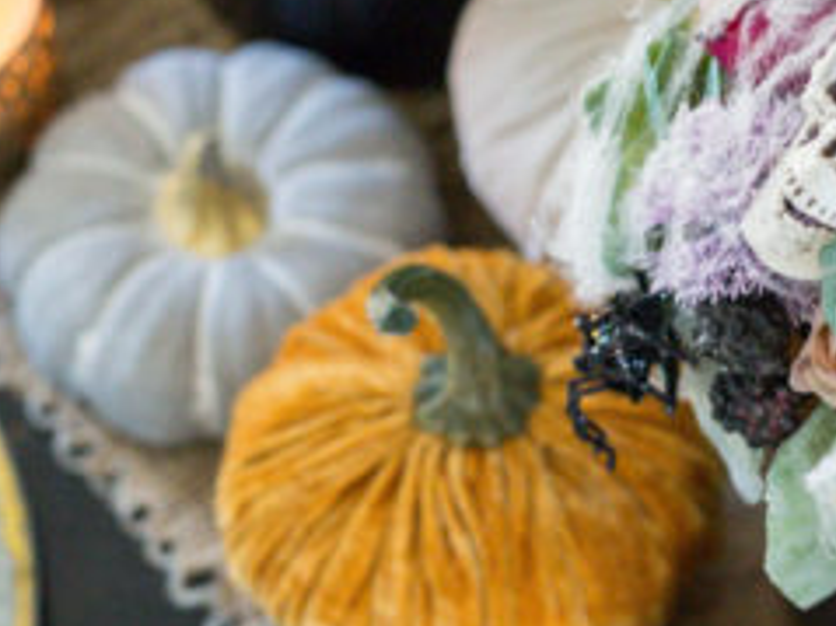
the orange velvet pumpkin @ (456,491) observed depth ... 113.5 centimeters
